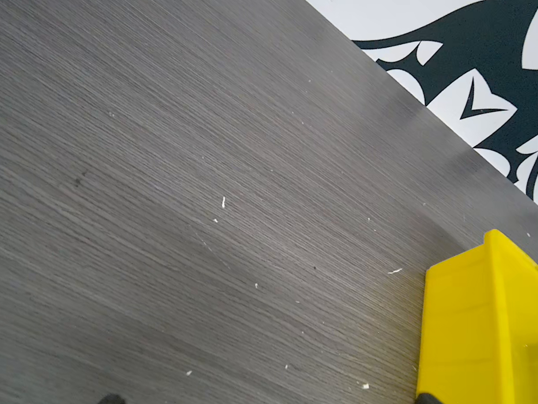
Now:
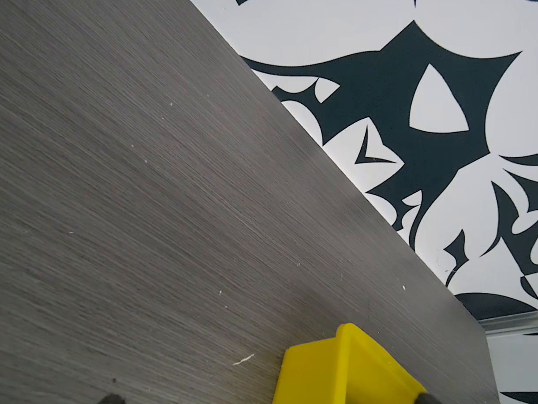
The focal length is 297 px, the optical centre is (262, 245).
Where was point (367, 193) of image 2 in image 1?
[476, 147]
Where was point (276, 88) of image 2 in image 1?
[378, 61]
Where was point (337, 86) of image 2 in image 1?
[439, 45]
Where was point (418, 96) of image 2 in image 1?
[530, 34]
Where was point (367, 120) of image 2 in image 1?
[473, 72]
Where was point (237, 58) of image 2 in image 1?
[345, 39]
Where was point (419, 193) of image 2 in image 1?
[536, 138]
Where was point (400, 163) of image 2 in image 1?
[512, 109]
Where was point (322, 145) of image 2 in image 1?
[426, 105]
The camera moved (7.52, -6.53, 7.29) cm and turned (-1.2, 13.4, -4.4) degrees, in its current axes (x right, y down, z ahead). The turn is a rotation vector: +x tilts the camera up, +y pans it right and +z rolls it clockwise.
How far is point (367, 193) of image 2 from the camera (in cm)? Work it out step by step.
In image 1: (476, 147)
Lens distortion: small, but non-square pixels can throw off triangulation
Depth ≈ 55.7 cm
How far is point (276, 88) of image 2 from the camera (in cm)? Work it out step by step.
In image 1: (378, 61)
Lens distortion: small, but non-square pixels can throw off triangulation
Depth ≈ 45.9 cm
